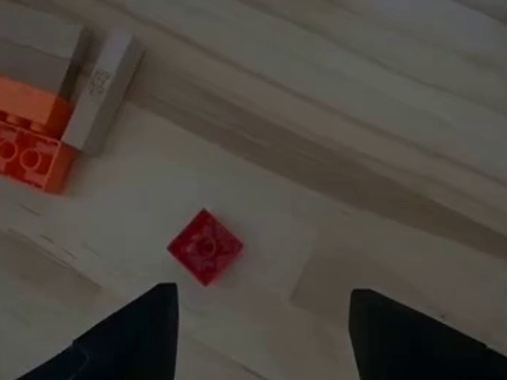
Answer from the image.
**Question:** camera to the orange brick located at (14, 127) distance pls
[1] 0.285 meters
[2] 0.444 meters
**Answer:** 1

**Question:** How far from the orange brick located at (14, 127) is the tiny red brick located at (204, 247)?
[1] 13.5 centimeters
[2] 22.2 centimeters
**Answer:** 1

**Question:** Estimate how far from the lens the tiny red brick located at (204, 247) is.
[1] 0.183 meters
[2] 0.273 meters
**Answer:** 2

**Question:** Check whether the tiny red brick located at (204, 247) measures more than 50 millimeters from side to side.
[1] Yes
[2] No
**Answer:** 2

